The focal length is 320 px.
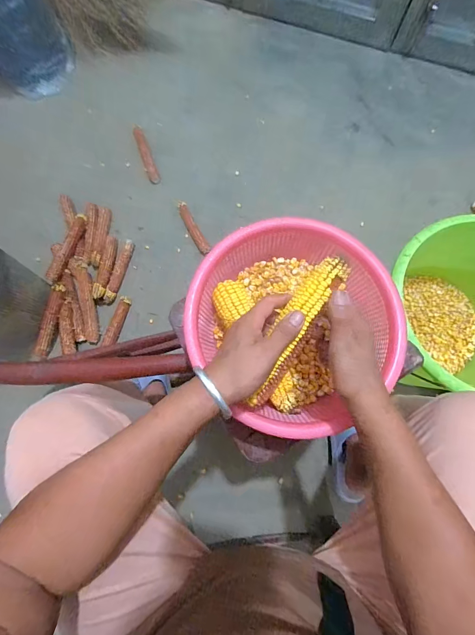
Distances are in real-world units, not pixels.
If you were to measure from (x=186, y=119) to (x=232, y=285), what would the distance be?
828mm

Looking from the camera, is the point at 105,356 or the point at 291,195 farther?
the point at 291,195

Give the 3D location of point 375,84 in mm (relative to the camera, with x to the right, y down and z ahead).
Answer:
(439, -741, 1003)

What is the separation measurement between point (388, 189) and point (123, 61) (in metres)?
0.961

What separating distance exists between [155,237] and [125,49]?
2.228 ft

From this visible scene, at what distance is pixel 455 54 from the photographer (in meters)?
0.986

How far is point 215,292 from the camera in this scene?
44.5 centimetres

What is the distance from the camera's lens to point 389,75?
100.5 cm

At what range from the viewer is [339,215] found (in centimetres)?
94.0

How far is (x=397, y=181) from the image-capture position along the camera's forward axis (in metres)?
0.965

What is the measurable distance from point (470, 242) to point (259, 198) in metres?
0.557

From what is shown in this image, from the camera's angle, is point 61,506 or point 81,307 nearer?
point 61,506

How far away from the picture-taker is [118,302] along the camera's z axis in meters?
0.893

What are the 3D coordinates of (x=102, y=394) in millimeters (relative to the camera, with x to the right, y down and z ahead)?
(-172, 97, 410)

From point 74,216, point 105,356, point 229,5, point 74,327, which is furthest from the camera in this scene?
point 229,5

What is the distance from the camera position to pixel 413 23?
0.949m

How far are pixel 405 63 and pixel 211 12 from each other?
0.656 metres

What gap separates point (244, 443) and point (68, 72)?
133.5 centimetres

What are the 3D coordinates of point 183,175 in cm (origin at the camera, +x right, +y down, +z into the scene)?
(-16.7, -43.6, 97.5)

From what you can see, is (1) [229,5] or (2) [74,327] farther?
(1) [229,5]

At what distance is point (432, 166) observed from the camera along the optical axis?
0.966 meters

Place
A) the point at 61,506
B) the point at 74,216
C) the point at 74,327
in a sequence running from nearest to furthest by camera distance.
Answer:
the point at 61,506
the point at 74,327
the point at 74,216

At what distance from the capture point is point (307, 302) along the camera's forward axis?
346 mm
